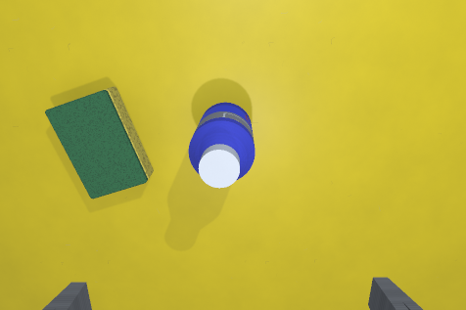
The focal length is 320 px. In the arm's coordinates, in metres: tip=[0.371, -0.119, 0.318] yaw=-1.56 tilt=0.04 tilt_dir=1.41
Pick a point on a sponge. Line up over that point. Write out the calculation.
Sponge: pixel (101, 142)
Spot straight below the gripper: (237, 103)
Error right in the picture ≈ -0.133 m
Error up in the picture ≈ -0.033 m
Picture right, in the arm's axes = (cos(yaw), sin(yaw)) = (cos(-1.56), sin(-1.56)) = (0.011, -1.000)
Picture up, in the arm's axes = (-sin(yaw), cos(yaw)) = (1.000, 0.011)
Move = error right × picture right + error up × picture up = -0.133 × (0.011, -1.000) + (-0.033) × (1.000, 0.011) = (-0.034, 0.133) m
Target = tip + move = (0.371, -0.119) + (-0.034, 0.133) = (0.337, 0.014) m
Distance to move = √((-0.034)² + 0.133²) = 0.137 m
Lined up before the move (within 0.02 m)? 0.137 ≥ 0.02, so no
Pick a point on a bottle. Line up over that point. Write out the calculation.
Bottle: pixel (222, 145)
Spot straight below the gripper: (237, 103)
Error right in the picture ≈ -0.010 m
Error up in the picture ≈ -0.012 m
Picture right, in the arm's axes = (cos(yaw), sin(yaw)) = (cos(-1.56), sin(-1.56)) = (0.011, -1.000)
Picture up, in the arm's axes = (-sin(yaw), cos(yaw)) = (1.000, 0.011)
Move = error right × picture right + error up × picture up = -0.010 × (0.011, -1.000) + (-0.012) × (1.000, 0.011) = (-0.012, 0.010) m
Target = tip + move = (0.371, -0.119) + (-0.012, 0.010) = (0.359, -0.109) m
Distance to move = √((-0.012)² + 0.010²) = 0.016 m
Lined up before the move (within 0.02 m)? 0.016 < 0.02, so yes
